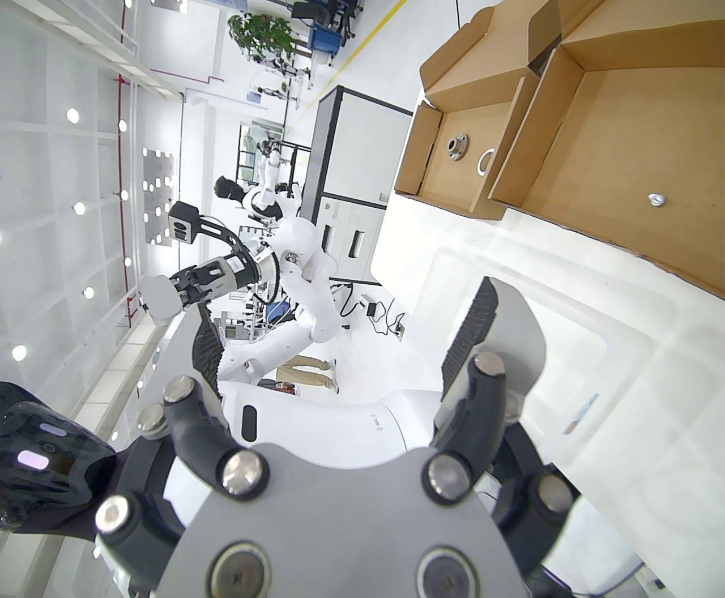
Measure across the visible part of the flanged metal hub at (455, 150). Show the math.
True size ≈ 5.6 cm
Edge pixels: (451, 159), (463, 134)
Size in the image = √((463 − 451)² + (159 − 134)²) = 28 px
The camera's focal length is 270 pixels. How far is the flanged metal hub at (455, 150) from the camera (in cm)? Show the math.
Distance = focal length × true size / size in the image = 270 × 5.6 / 28 = 54.0 cm
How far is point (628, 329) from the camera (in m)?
0.285
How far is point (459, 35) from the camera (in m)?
0.586
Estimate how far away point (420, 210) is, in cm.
70.8
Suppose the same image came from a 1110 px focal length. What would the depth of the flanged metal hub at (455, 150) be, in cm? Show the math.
Distance = focal length × true size / size in the image = 1110 × 5.6 / 28 = 222.0 cm
